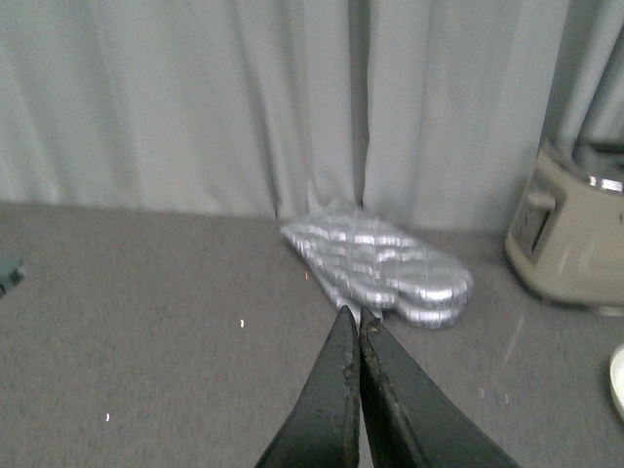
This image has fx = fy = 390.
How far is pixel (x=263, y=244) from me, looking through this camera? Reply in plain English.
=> Pixel (x=263, y=244) has a depth from the camera of 62.7 cm.
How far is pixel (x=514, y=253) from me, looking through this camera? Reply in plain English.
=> Pixel (x=514, y=253) has a depth from the camera of 56.8 cm.
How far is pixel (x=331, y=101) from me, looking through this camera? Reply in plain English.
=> Pixel (x=331, y=101) has a depth from the camera of 56.3 cm.
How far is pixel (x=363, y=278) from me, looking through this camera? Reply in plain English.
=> Pixel (x=363, y=278) has a depth from the camera of 49.7 cm.
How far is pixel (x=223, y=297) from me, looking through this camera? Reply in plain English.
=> Pixel (x=223, y=297) has a depth from the camera of 51.8 cm.
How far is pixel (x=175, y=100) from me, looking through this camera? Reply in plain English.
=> Pixel (x=175, y=100) has a depth from the camera of 58.9 cm.
